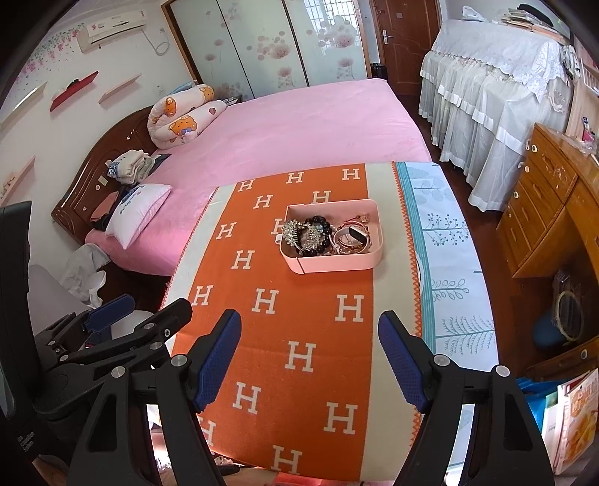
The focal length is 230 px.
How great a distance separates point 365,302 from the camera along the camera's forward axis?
369 millimetres

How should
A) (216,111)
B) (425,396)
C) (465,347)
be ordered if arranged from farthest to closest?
(216,111) → (465,347) → (425,396)

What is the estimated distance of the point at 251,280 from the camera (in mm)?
446

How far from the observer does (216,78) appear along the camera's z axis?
2104 mm

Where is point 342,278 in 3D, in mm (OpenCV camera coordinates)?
(59, 38, 407)

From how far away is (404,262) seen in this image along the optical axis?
393mm

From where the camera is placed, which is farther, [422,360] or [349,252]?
[349,252]

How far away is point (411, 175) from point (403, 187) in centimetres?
5.9

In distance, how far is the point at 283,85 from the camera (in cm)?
219.9

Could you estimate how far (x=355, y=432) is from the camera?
0.254m

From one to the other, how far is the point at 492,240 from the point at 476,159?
1.679 feet

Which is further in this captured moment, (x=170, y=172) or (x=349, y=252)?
(x=170, y=172)

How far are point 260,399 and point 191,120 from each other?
199.0 cm

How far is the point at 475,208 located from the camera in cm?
119.8

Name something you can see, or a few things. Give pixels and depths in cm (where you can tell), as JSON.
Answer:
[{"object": "silvery hair comb", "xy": [291, 232], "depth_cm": 42.9}, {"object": "dark bead bracelet", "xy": [326, 228]}]

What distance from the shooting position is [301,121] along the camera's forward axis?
115.1 centimetres

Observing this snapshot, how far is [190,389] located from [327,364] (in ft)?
0.962

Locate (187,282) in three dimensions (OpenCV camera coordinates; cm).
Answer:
(-28.6, 5.9, 48.4)
